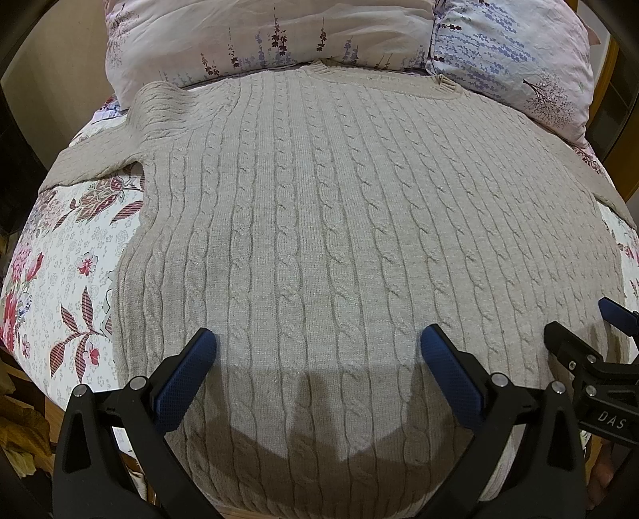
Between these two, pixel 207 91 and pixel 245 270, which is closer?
pixel 245 270

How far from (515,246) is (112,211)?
0.318 metres

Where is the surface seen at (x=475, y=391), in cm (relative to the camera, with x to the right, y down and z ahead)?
(5.0, 4.2, 5.8)

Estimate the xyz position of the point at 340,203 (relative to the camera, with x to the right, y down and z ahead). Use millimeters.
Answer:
(13, -32, 139)

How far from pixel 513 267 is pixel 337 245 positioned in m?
0.112

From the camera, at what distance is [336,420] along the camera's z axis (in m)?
0.091

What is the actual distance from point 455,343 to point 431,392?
2.7 centimetres

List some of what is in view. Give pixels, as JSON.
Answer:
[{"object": "beige cable-knit sweater", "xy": [319, 223]}, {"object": "floral bedsheet", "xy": [67, 255]}]

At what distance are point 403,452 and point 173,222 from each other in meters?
0.178

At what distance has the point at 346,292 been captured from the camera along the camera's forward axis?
0.116 metres

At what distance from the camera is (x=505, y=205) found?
0.453ft

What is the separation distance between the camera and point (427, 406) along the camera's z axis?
91 mm

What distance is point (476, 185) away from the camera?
14.7cm

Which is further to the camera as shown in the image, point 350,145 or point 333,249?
point 350,145

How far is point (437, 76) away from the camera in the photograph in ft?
0.763

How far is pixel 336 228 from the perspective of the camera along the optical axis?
0.430ft

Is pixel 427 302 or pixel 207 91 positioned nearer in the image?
pixel 427 302

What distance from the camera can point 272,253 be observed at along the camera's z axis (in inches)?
4.95
